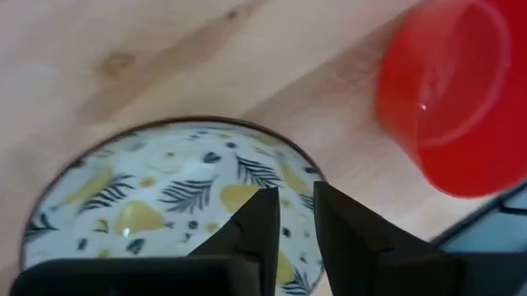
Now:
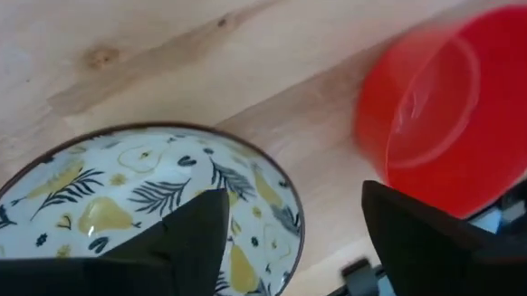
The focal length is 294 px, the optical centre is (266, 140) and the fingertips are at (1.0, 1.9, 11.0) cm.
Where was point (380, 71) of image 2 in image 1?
[400, 46]
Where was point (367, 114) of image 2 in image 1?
[388, 93]
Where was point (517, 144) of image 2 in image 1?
out of view
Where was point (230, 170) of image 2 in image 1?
[255, 162]
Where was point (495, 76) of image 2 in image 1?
out of view
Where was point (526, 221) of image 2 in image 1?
out of view
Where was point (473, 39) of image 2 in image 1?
out of view
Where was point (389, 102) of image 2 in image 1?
[411, 78]
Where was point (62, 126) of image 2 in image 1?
[90, 132]
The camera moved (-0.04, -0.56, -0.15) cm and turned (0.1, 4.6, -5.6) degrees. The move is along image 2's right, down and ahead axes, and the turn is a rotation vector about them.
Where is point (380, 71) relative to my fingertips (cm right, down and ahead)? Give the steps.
Same point in image 1: (400, 46)
Lens distortion: small
Without the rotation = (400, 46) rotated by (-0.1, -4.6, 5.6) degrees = (381, 62)
Parallax in y = 62 - 71 = -9 px, too small to triangulate
Depth ≈ 16.4 cm
Right of the camera = (x - centre x) × depth / focal length = (380 - 266) × 16.4 / 294 = 6.4 cm
Down from the camera = (y - centre y) × depth / focal length = (71 - 140) × 16.4 / 294 = -3.8 cm
From the fingertips = (right, down, depth) - fingertips = (6.4, -3.8, 16.4) - (1.0, 1.9, 11.0) = (5.4, -5.7, 5.4) cm
Between the fingers? no
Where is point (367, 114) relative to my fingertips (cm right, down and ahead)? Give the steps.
Same point in image 1: (388, 93)
Lens distortion: small
Without the rotation = (388, 93) rotated by (-0.1, -4.6, 5.6) degrees = (365, 106)
Parallax in y = 106 - 114 = -8 px, too small to triangulate
Depth ≈ 16.6 cm
Right of the camera = (x - centre x) × depth / focal length = (367 - 266) × 16.6 / 294 = 5.7 cm
Down from the camera = (y - centre y) × depth / focal length = (114 - 140) × 16.6 / 294 = -1.5 cm
From the fingertips = (right, down, depth) - fingertips = (5.7, -1.5, 16.6) - (1.0, 1.9, 11.0) = (4.7, -3.4, 5.6) cm
Between the fingers? no
